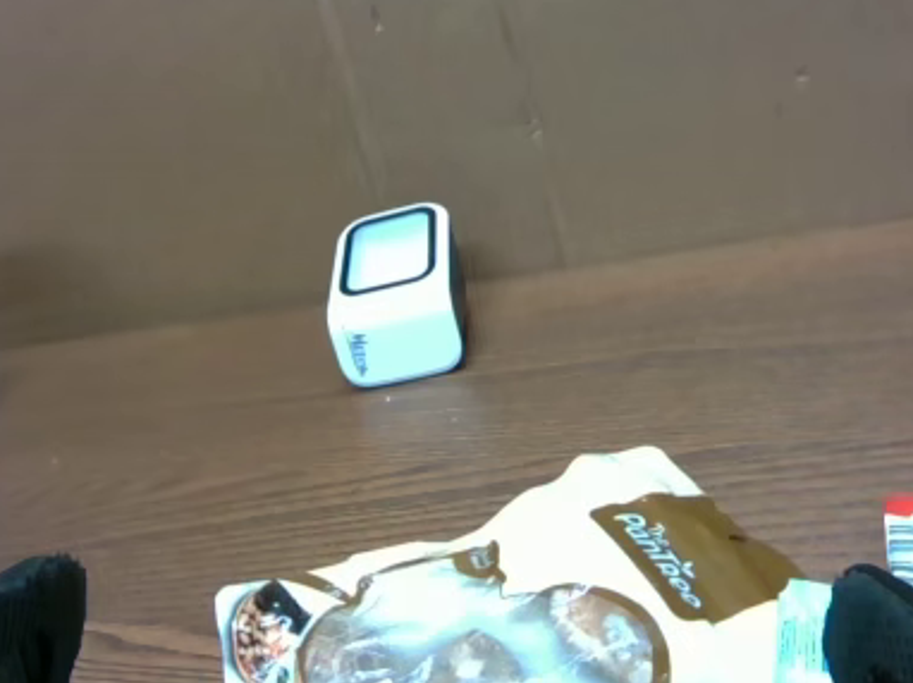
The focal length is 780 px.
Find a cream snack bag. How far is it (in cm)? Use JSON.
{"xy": [570, 629], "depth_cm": 28.8}
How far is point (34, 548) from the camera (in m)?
0.488
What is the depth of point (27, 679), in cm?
8.4
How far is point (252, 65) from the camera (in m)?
0.646
